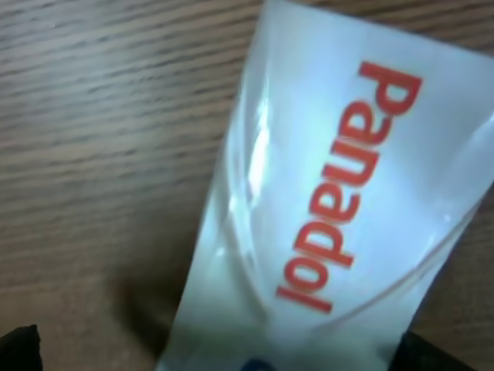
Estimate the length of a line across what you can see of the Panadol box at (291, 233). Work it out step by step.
Physical size ~ 4.8 cm
Edges: (205, 208), (433, 275)
Size in the image = sqrt((433 - 205)**2 + (275 - 208)**2) = 238 px
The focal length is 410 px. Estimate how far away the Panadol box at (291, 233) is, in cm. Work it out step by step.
Distance from the camera = focal length * physical size / size in the image = 410 * 4.8 / 238 = 8.3 cm
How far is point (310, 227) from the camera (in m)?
0.08
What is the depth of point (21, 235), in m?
0.13
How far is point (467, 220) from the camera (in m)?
0.08
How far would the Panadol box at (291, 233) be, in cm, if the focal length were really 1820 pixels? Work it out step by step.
Distance from the camera = focal length * physical size / size in the image = 1820 * 4.8 / 238 = 36.7 cm
